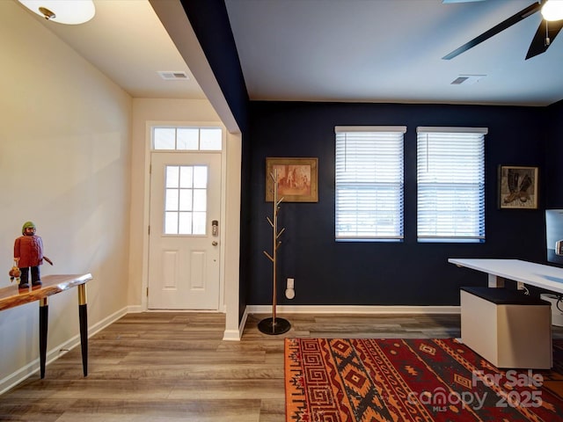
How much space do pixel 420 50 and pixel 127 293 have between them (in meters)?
4.10

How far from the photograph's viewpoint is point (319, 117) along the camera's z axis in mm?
3064

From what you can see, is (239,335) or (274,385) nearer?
(274,385)

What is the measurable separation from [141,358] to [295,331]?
1442mm

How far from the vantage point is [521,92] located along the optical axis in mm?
2768

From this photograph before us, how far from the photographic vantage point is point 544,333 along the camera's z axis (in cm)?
188

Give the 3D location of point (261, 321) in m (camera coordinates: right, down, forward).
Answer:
(-0.23, 1.28, 2.74)

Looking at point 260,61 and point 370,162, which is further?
point 370,162

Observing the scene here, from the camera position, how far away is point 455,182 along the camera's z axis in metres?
3.04

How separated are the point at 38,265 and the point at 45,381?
94 cm

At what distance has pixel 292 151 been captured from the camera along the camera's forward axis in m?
3.05

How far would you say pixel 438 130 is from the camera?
3.01 metres

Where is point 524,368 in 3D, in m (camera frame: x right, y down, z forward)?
(1.95, 1.27, 1.89)

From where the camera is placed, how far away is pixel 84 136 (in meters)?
2.33

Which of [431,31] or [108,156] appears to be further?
[108,156]

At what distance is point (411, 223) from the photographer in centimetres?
302

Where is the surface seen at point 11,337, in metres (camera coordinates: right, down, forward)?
(-1.96, 0.92, 1.72)

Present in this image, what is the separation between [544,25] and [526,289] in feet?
9.08

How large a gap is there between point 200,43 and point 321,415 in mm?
2213

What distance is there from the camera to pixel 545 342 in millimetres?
1888

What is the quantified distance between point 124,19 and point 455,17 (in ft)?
8.08
